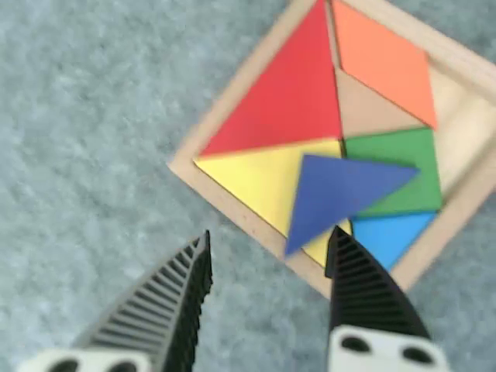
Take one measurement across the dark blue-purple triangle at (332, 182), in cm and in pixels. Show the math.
Physical span ≈ 3.1 cm
Edge pixels: (316, 155), (352, 215)
Span in the image = √((352 − 316)² + (215 − 155)²) = 70 px
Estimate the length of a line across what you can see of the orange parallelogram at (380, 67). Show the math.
Physical span ≈ 2.6 cm
Edge pixels: (368, 87), (401, 36)
Span in the image = √((401 − 368)² + (87 − 36)²) = 61 px
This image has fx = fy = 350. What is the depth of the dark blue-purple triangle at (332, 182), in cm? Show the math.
Distance = focal length × physical span ÷ span in the image = 350 × 3.1 ÷ 70 = 15.5 cm
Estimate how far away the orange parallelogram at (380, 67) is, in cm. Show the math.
Distance = focal length × physical span ÷ span in the image = 350 × 2.6 ÷ 61 = 14.9 cm
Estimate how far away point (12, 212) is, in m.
0.20
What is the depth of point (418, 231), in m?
0.15
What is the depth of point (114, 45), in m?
0.19
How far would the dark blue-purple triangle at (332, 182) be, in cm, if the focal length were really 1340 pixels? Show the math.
Distance = focal length × physical span ÷ span in the image = 1340 × 3.1 ÷ 70 = 59.3 cm
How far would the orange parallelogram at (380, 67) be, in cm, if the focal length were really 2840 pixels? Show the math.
Distance = focal length × physical span ÷ span in the image = 2840 × 2.6 ÷ 61 = 121.0 cm
